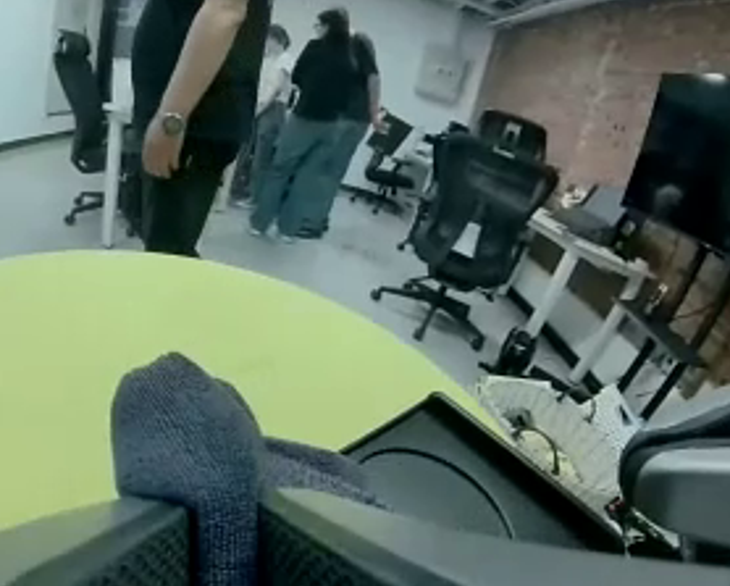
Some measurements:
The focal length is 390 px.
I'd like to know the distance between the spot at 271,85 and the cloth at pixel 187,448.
3.29 meters
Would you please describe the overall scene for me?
This looks like an office or workshop space with a brick wall, black office chairs, white desks and a large dark screen. A gripper in the foreground holds a dark grey-blue fabric item over a yellow-green table with a black tray-like object at its edge. Several people are standing in the background.
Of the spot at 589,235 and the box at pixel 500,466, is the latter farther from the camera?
no
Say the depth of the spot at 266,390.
0.33 meters
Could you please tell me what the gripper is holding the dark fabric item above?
The dark fabric item is being held above a yellow-green round-edged table.
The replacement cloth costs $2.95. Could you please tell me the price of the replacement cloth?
The replacement cloth costs $2.95.
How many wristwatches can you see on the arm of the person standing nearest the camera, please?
One wristwatch.
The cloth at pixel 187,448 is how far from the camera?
0.08 meters
